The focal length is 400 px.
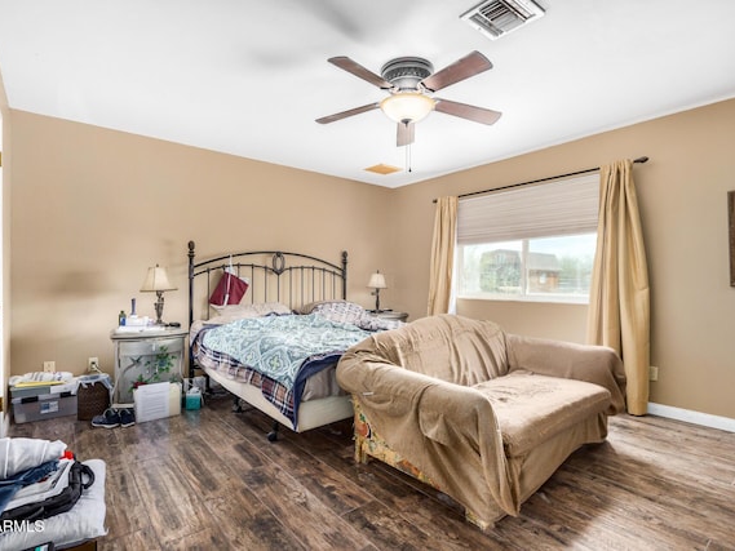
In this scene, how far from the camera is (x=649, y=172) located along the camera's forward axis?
11.8ft

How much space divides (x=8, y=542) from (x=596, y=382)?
312cm

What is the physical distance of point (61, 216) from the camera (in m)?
3.58

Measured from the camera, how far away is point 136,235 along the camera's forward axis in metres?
3.93

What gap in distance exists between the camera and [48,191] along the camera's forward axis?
139 inches

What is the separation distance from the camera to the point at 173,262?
164 inches

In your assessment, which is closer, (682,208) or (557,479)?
(557,479)

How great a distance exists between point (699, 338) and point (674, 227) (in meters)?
0.95

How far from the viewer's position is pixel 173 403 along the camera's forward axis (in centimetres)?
337

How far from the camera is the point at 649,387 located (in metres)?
3.55

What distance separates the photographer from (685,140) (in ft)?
11.1

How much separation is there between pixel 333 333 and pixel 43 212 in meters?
2.77

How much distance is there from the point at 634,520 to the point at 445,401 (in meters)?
1.14

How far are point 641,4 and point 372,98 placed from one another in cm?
176

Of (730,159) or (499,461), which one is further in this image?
(730,159)

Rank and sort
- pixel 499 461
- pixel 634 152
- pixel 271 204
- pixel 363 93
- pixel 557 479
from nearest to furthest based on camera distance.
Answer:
pixel 499 461, pixel 557 479, pixel 363 93, pixel 634 152, pixel 271 204

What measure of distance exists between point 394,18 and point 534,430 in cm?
229

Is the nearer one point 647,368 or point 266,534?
point 266,534

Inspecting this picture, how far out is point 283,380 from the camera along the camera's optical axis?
2.59m

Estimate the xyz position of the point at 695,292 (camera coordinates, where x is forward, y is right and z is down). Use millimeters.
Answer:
(3341, 2726, 140)

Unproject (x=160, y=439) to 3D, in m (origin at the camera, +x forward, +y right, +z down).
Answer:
(2.88, -1.50, 1.19)

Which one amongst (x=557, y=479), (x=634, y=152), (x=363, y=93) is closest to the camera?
(x=557, y=479)

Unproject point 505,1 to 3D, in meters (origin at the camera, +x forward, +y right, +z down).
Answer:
(2.05, 0.71, -1.40)
